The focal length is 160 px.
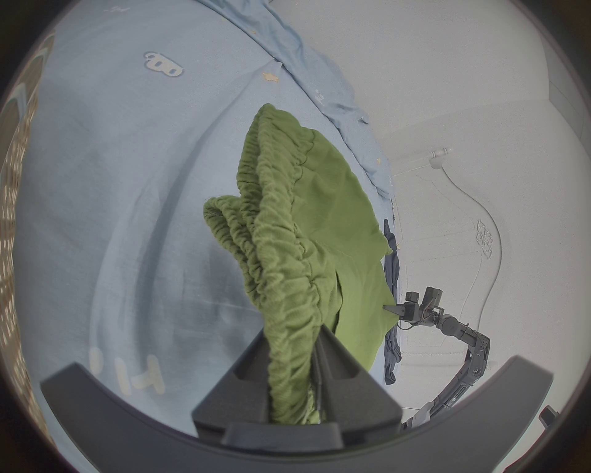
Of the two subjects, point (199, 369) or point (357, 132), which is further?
point (357, 132)

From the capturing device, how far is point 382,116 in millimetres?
1152

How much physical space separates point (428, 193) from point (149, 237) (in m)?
1.29

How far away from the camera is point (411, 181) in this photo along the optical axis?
964mm

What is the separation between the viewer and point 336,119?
0.38m

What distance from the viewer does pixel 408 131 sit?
114.2cm

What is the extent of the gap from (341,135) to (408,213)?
0.81 meters

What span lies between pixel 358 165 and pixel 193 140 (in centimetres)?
53.9

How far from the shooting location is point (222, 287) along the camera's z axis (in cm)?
10.9

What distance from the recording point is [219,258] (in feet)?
0.36

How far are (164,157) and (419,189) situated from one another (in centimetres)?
129.0

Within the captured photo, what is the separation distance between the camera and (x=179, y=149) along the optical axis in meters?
0.10

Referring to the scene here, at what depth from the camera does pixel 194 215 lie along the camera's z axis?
4.01 inches

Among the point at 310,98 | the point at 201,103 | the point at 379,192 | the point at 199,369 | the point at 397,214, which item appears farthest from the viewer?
the point at 397,214

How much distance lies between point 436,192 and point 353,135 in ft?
2.76

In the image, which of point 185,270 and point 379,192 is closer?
point 185,270

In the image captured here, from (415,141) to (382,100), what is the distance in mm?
459

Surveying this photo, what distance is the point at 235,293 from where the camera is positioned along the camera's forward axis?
11.5 cm

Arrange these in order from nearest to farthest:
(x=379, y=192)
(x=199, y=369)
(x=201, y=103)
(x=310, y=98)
(x=199, y=369) < (x=201, y=103) < (x=310, y=98) < (x=379, y=192)

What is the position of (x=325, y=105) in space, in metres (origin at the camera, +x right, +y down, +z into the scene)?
(0.080, -0.343, 0.342)

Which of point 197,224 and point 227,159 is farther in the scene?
point 227,159

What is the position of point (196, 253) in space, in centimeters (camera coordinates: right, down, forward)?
(-6.8, 1.2, 9.9)

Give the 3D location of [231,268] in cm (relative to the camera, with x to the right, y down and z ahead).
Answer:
(-5.0, 2.4, 11.8)
